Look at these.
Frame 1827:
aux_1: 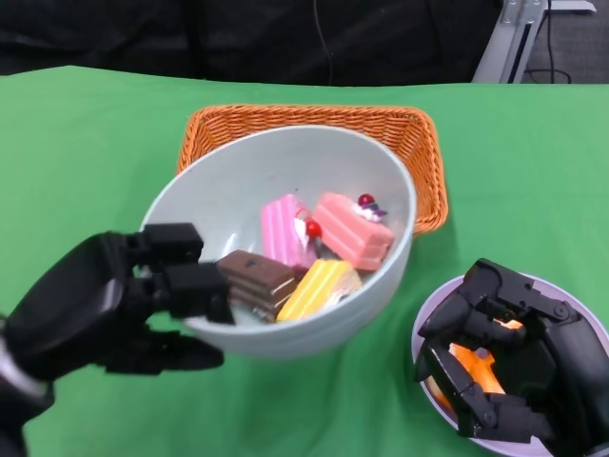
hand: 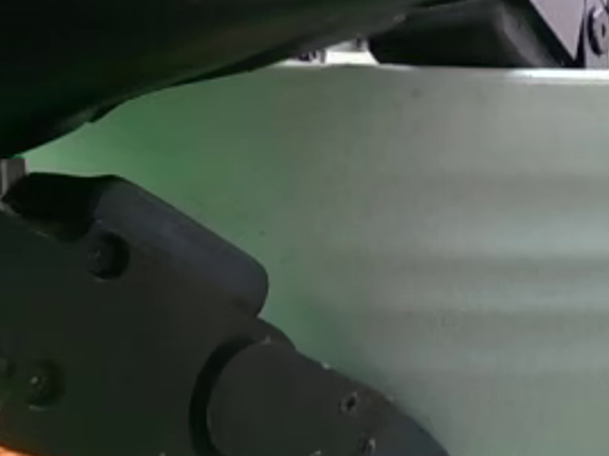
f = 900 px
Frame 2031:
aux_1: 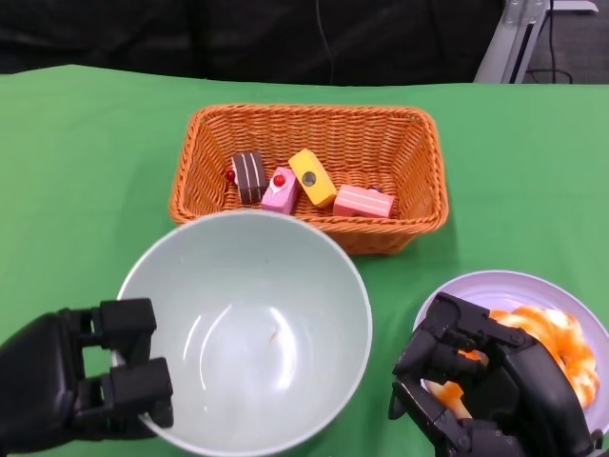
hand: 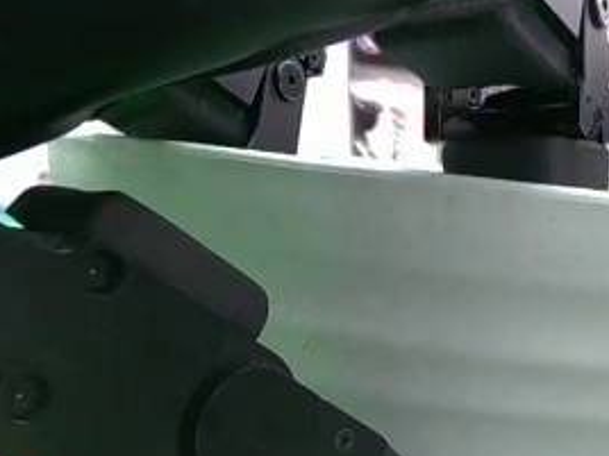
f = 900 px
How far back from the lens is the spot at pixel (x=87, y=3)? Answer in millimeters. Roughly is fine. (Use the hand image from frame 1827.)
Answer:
82 millimetres.
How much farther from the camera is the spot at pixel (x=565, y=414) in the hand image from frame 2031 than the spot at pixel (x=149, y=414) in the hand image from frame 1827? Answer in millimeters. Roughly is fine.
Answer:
33 millimetres.
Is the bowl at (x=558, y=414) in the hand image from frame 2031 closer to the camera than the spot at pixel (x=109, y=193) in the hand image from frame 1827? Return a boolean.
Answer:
False
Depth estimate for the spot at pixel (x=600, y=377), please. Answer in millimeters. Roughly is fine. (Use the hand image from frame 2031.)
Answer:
149 millimetres.
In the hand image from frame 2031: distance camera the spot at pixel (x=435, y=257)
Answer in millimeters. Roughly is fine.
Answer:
146 millimetres.
